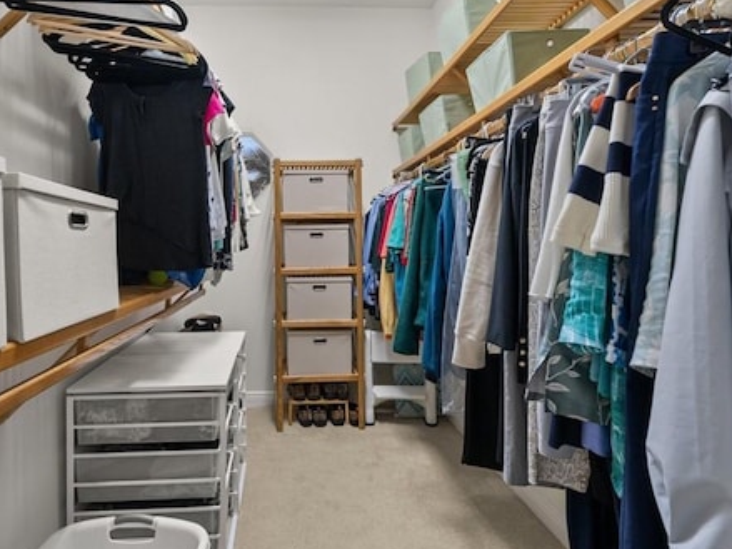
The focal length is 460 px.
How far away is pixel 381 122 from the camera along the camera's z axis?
10.8 ft

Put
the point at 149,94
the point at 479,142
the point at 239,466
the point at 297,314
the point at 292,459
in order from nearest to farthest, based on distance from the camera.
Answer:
the point at 149,94
the point at 479,142
the point at 239,466
the point at 292,459
the point at 297,314

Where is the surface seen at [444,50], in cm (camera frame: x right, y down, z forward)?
(36, -106, 217)

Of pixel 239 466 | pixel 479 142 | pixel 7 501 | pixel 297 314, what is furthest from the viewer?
pixel 297 314

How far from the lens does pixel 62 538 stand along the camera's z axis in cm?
112

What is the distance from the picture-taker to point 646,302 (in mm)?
768

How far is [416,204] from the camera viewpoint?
2048 mm

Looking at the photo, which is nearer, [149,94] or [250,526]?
[149,94]

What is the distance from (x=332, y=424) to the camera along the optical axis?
115 inches

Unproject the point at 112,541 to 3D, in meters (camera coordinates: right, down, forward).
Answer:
(-0.67, 0.70, 1.17)

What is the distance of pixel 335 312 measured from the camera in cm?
292

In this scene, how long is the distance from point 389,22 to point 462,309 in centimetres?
271

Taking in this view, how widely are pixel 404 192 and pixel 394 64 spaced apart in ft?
4.82

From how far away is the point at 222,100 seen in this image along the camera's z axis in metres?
1.47

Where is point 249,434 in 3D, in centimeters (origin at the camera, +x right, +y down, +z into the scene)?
(-71, 95, 272)

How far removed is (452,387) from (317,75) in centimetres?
242

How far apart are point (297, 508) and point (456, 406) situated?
0.85 metres

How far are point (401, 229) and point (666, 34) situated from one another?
5.05ft

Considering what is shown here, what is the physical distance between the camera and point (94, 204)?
88 cm

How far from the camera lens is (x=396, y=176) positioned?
3168mm

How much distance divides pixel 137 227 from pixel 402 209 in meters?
1.36

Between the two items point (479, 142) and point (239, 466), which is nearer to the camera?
point (479, 142)

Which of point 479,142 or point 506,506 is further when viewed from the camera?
point 506,506
